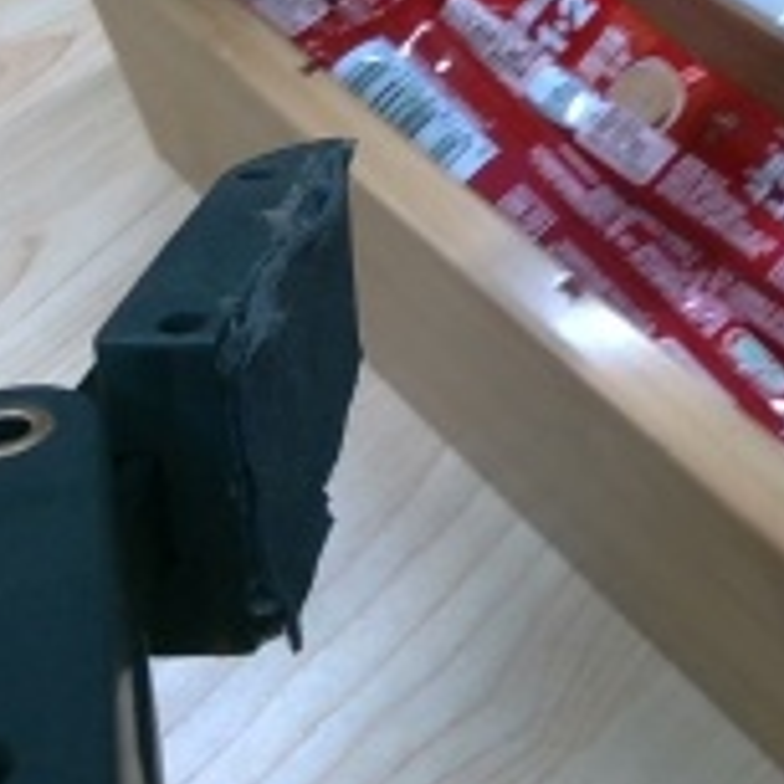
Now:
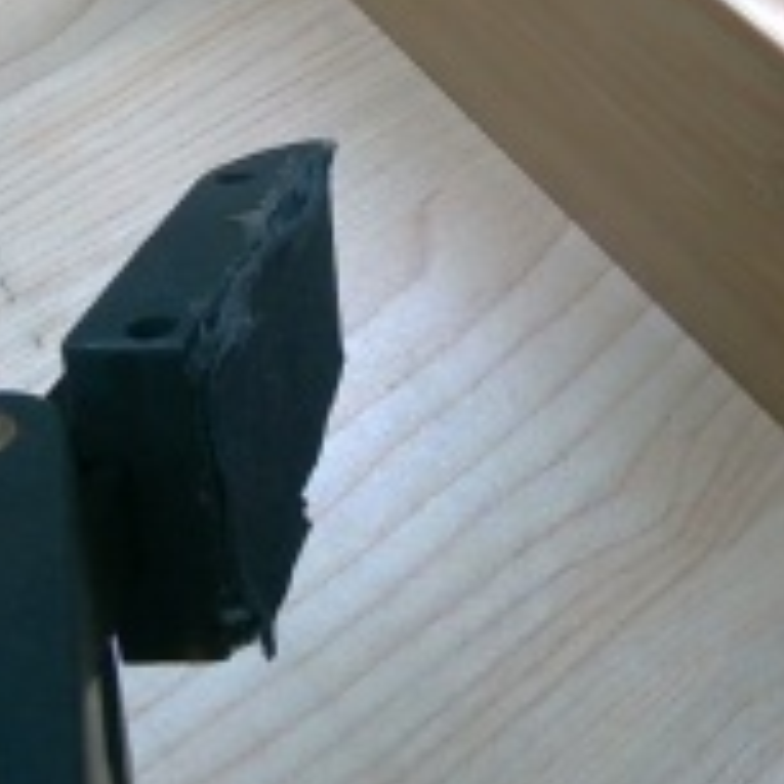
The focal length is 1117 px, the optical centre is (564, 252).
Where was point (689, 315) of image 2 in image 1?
[546, 529]
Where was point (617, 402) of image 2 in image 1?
[487, 615]
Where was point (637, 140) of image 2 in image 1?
[474, 392]
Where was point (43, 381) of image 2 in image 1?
out of view
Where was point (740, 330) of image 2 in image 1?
[582, 547]
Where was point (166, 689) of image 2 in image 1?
out of view
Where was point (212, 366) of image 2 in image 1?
on the gripper
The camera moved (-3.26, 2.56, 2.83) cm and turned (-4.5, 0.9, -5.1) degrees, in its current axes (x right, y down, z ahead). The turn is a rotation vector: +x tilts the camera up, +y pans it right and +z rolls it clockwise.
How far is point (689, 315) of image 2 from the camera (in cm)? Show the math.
Same point in image 1: (546, 529)
Lens distortion: small
Without the rotation = (546, 529) rotated by (4.5, -0.9, 5.1) degrees = (509, 434)
Shift in x = 509 - 689 = -180 px
Pixels from centre = 509 - 564 = -55 px
Depth = (focal length × move right - pixels from centre × move ahead) / shift = (1117 × (-3.26) - (-55) × 2.83) / (-180) = (-3641.42 - (-155.65)) / (-180) = -3485.77 / (-180) = 19.4 cm
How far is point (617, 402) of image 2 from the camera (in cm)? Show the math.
Same point in image 1: (487, 615)
Lens distortion: small
Without the rotation = (487, 615) rotated by (4.5, -0.9, 5.1) degrees = (444, 512)
Shift in x = 444 - 617 = -173 px
Pixels from centre = 444 - 564 = -120 px
Depth = (focal length × move right - pixels from centre × move ahead) / shift = (1117 × (-3.26) - (-120) × 2.83) / (-173) = (-3641.42 - (-339.6)) / (-173) = -3301.82 / (-173) = 19.1 cm
